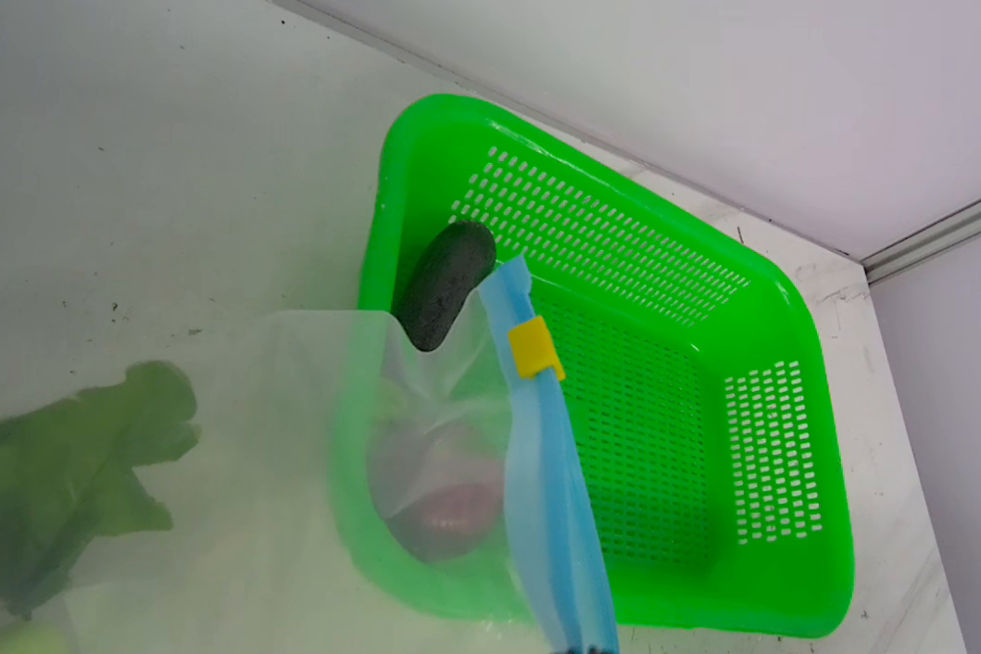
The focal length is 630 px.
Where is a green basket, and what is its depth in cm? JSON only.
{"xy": [684, 329], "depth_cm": 54.4}
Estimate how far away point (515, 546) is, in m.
0.112
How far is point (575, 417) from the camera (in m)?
0.461
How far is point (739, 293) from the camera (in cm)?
51.2
